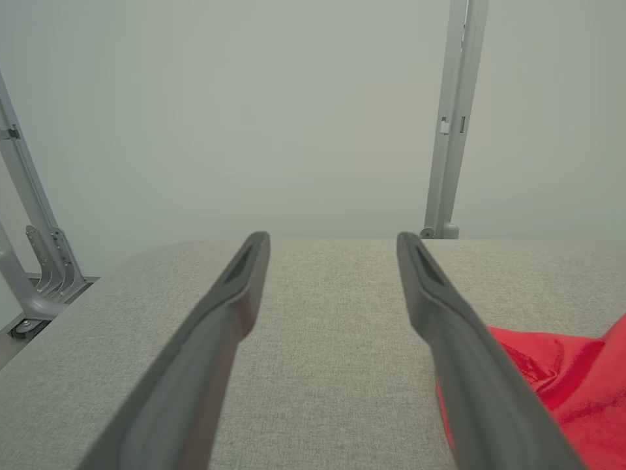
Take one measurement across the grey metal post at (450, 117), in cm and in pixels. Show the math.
Real size ≈ 7.1 cm
Opposite edges: (437, 116), (469, 120)
Size in pixels = √((469 − 437)² + (120 − 116)²) = 32 px
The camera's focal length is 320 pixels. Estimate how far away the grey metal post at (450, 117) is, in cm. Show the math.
Depth = focal length × real size ÷ size in pixels = 320 × 7.1 ÷ 32 = 71.0 cm
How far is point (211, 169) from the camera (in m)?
0.744
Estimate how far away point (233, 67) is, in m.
0.647
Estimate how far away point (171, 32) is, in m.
0.621
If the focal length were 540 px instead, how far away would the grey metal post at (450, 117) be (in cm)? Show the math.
Depth = focal length × real size ÷ size in pixels = 540 × 7.1 ÷ 32 = 119.8 cm
